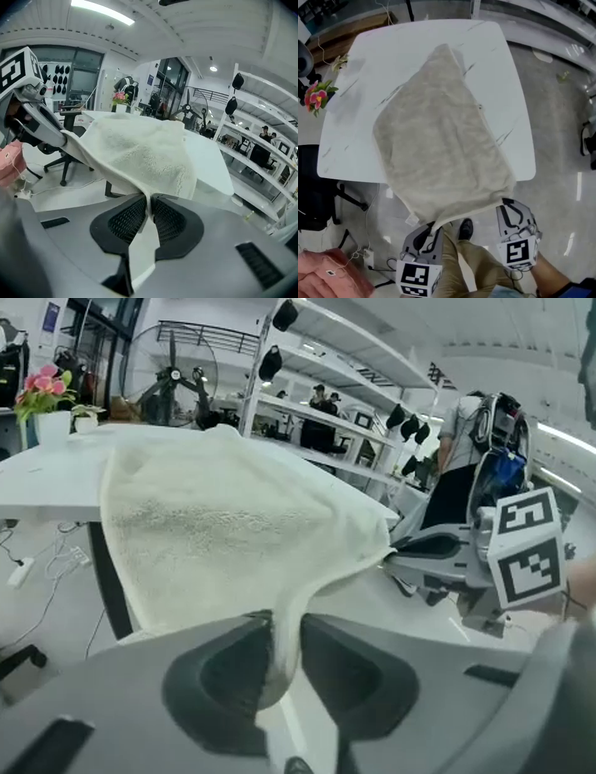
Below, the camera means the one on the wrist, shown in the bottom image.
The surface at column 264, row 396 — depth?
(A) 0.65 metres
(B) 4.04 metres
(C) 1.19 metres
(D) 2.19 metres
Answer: (C) 1.19 metres
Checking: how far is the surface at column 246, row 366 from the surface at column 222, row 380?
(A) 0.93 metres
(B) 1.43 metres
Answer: (A) 0.93 metres
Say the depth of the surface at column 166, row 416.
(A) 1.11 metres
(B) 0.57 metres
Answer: (A) 1.11 metres
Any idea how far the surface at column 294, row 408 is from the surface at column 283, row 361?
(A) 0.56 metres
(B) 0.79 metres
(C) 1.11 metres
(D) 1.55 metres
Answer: (A) 0.56 metres
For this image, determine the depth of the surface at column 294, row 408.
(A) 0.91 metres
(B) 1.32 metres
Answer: (B) 1.32 metres
